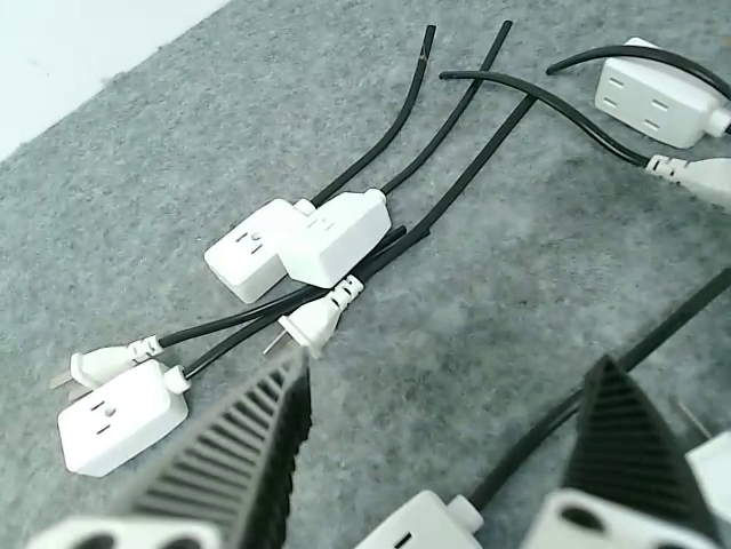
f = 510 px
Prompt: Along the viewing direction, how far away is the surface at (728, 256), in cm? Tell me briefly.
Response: The estimated depth of the surface at (728, 256) from the camera is 19.8 centimeters.

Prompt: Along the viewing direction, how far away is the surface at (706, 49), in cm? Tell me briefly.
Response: The estimated depth of the surface at (706, 49) from the camera is 25.0 centimeters.

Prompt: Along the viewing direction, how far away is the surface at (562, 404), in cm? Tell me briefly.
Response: The estimated depth of the surface at (562, 404) from the camera is 18.6 centimeters.

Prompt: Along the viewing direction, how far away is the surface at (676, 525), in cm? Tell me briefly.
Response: The estimated depth of the surface at (676, 525) from the camera is 7.1 centimeters.

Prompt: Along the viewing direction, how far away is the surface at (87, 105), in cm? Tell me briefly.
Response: The estimated depth of the surface at (87, 105) from the camera is 37.0 centimeters.

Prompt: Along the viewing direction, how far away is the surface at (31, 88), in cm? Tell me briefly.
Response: The estimated depth of the surface at (31, 88) from the camera is 35.0 centimeters.

